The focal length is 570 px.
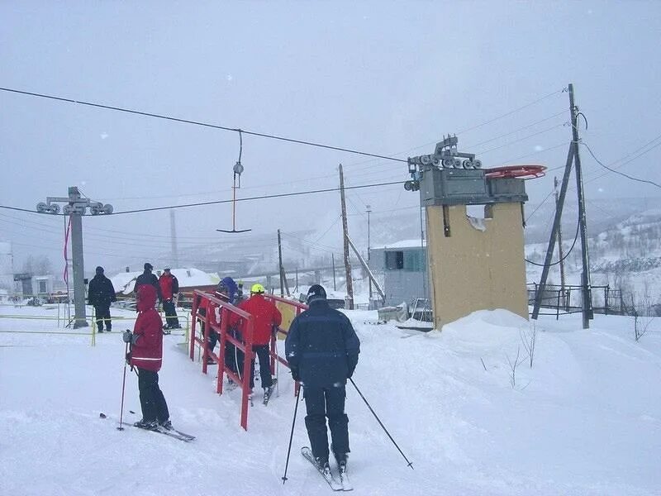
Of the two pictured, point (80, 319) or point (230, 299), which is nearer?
point (230, 299)

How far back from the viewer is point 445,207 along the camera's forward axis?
13.1m

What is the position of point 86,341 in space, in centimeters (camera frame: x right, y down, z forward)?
(-505, 192, 1186)

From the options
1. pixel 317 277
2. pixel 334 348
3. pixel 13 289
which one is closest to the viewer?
pixel 334 348

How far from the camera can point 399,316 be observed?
75.2 feet

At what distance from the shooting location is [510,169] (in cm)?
1374

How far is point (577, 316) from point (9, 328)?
18400 millimetres

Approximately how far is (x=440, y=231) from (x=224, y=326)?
681cm

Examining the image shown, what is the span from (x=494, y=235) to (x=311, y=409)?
933 centimetres

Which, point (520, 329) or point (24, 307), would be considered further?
point (24, 307)

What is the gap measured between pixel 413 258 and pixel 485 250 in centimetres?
2316

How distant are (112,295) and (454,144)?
9.01 metres

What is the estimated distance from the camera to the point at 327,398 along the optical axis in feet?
17.1

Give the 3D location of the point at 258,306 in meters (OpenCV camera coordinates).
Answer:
(-0.97, 0.78, 7.70)

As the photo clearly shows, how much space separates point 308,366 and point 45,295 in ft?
126

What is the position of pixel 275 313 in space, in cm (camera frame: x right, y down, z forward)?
(-75, 89, 779)

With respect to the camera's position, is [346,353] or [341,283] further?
[341,283]

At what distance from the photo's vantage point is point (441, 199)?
1296 cm

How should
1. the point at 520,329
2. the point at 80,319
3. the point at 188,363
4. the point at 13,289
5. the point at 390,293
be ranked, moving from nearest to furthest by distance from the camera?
the point at 188,363, the point at 520,329, the point at 80,319, the point at 390,293, the point at 13,289

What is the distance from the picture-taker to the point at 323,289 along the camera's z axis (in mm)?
5336

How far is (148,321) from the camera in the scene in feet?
20.2

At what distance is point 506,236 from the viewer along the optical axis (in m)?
13.5

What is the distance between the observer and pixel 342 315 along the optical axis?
206 inches
